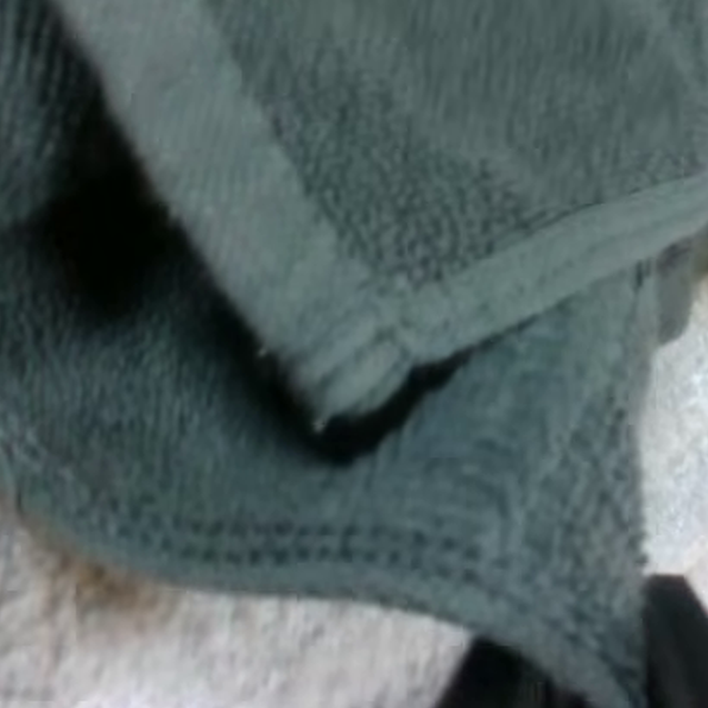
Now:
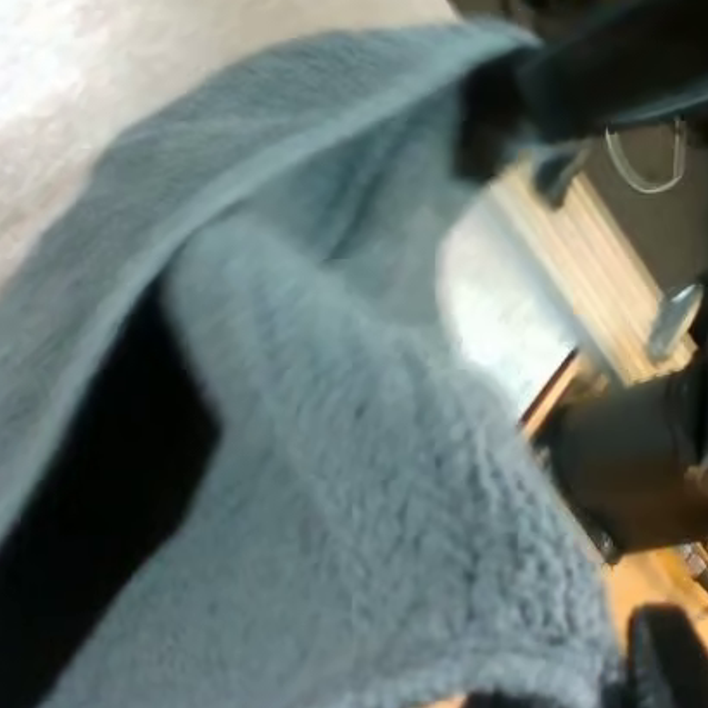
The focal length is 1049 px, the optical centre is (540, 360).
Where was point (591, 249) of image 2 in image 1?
out of view
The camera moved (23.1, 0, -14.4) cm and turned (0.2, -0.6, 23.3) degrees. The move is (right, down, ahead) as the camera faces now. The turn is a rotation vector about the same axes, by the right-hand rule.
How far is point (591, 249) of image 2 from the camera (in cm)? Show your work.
In image 1: out of view, so can't triangulate
Depth ~ 66.1 cm
